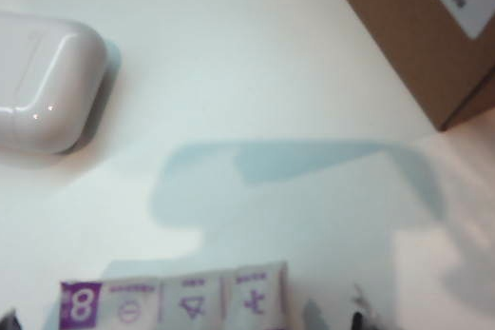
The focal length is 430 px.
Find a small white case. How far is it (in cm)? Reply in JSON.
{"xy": [9, 80], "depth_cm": 12.4}
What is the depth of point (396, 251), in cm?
11.9
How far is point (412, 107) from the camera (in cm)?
13.3
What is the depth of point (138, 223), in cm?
12.8
